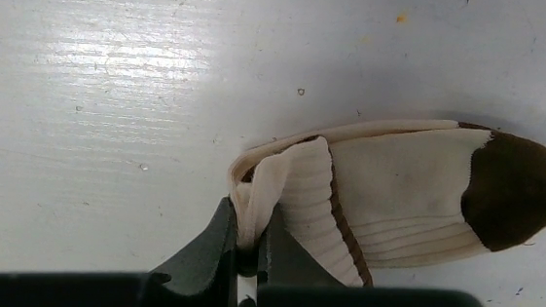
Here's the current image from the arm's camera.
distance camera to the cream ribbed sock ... 16.0 centimetres
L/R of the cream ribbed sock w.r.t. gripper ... right
